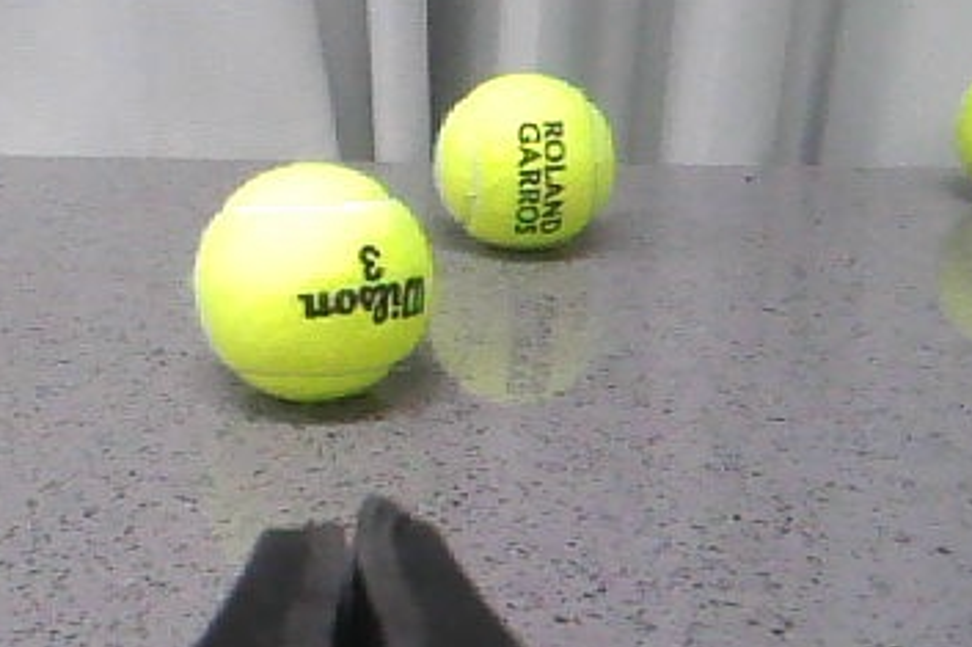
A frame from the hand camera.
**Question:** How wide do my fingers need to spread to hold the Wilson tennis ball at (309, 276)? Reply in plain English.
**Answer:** My estimate is 0.066 m.

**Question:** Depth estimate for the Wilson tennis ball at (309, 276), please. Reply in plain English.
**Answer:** Looks like 0.356 m.

